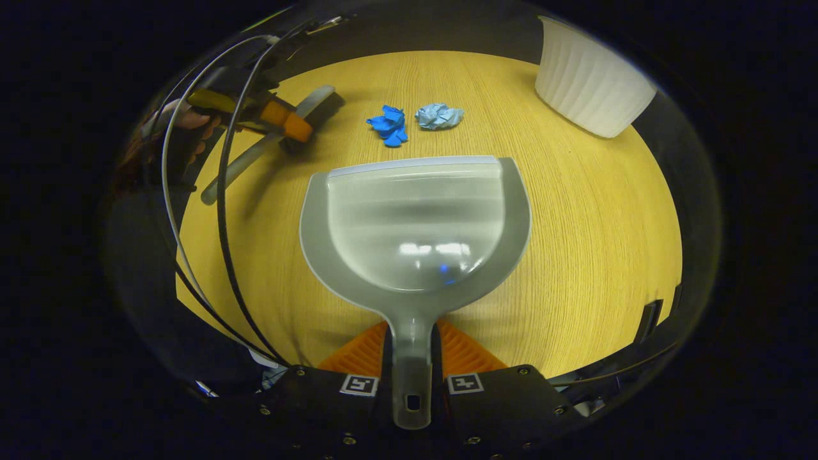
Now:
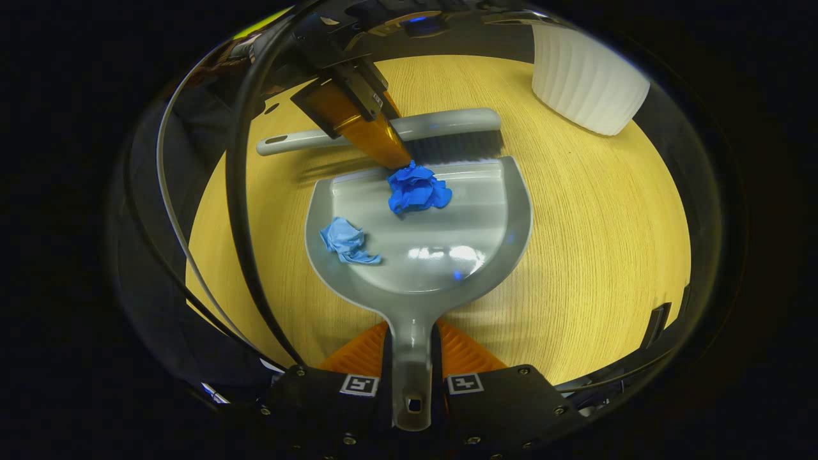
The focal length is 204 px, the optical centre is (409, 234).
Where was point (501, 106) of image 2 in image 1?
[506, 104]
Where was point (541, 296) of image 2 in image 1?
[542, 287]
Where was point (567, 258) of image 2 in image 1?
[566, 252]
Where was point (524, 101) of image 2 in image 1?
[528, 100]
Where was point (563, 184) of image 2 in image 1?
[562, 182]
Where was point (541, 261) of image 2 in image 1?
[542, 254]
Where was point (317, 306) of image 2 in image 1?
[316, 298]
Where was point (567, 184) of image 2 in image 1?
[566, 182]
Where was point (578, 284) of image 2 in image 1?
[575, 277]
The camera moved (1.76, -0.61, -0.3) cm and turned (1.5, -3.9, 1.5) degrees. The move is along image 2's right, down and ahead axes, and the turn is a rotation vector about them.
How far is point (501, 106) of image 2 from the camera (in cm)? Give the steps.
Match in image 1: (506, 104)
Lens distortion: too large to triangulate
Depth ~ 21.7 cm
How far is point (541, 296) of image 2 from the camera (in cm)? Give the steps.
Match in image 1: (542, 287)
Lens distortion: too large to triangulate
Depth ~ 15.1 cm
